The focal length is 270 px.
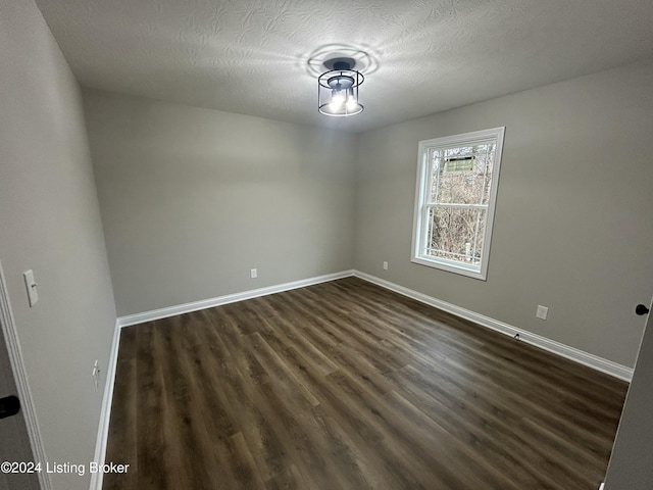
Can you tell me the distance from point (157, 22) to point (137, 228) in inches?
81.7

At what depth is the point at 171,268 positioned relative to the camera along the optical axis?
324 cm

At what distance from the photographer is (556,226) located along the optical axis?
249 cm

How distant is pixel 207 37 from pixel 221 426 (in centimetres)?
252

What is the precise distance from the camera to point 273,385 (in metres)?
2.12

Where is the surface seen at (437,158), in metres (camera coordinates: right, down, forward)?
(1.45, -1.13, 3.53)

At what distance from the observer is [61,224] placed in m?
1.38

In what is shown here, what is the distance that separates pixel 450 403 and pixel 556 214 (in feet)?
6.39

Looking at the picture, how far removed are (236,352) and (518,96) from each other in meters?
3.67

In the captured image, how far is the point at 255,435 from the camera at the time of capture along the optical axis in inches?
66.2

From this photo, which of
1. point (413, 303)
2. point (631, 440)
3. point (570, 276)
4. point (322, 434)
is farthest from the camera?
point (413, 303)

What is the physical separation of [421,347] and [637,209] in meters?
2.02

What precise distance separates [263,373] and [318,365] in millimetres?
472

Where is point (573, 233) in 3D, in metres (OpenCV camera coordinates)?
(2.19, -0.10, 2.39)

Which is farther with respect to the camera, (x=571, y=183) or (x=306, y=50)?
(x=571, y=183)

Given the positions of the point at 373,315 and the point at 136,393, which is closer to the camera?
the point at 136,393

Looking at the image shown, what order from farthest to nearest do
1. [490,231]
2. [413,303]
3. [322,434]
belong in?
[413,303], [490,231], [322,434]

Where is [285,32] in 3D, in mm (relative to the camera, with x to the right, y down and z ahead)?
(-260, -1338, 1695)

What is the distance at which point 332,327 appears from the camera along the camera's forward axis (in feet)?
10.0

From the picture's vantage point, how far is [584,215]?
7.62ft

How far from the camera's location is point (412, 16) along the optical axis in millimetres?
1546

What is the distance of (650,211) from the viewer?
2018 mm
